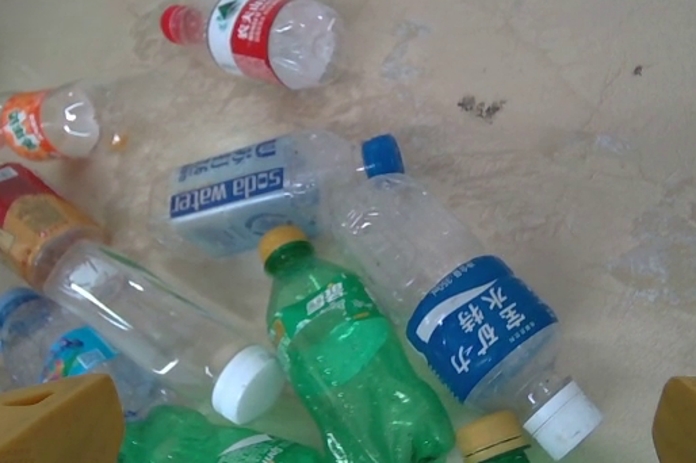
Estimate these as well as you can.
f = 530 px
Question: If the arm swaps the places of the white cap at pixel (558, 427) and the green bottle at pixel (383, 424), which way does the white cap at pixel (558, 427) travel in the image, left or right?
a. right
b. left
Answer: b. left

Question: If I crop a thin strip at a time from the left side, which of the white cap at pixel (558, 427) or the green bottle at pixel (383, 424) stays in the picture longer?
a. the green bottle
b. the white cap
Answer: b. the white cap

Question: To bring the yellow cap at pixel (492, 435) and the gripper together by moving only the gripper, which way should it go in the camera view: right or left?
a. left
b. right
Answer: b. right

